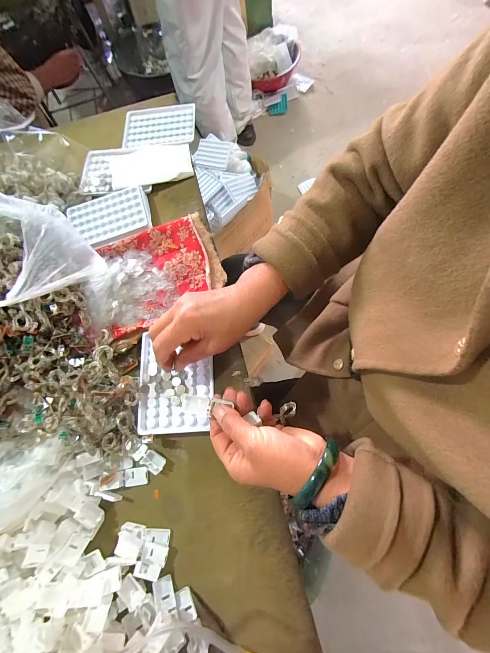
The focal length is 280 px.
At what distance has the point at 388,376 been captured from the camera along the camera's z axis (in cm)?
23.8

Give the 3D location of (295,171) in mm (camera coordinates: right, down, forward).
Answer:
(247, -766, 1379)

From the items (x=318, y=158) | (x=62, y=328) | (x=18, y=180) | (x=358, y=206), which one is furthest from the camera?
(x=318, y=158)

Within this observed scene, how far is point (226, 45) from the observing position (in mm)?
1068

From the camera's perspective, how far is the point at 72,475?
13.06 inches

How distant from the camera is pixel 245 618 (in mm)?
284

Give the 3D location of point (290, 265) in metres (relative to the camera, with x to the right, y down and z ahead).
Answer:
(0.049, -0.064, 0.297)

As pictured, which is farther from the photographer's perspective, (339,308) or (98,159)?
(98,159)

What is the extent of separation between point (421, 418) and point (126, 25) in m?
2.47

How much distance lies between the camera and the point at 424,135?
0.743 feet

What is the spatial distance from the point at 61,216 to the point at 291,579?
19.74 inches

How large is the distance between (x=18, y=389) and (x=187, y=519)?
0.888 feet

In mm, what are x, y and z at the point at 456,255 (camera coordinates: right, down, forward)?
(143, -48, 189)

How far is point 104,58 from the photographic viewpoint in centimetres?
165.8

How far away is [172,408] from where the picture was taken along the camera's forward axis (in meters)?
0.35

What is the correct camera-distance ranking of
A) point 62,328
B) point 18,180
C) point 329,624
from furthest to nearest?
1. point 329,624
2. point 18,180
3. point 62,328

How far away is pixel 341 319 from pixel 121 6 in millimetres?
2315

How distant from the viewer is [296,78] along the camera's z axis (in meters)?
1.50

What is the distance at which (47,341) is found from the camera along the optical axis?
0.36 meters

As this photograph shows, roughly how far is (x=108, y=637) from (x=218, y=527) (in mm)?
128

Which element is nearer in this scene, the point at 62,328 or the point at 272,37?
the point at 62,328

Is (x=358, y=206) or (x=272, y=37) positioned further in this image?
(x=272, y=37)

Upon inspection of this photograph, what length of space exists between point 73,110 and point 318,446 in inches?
73.75
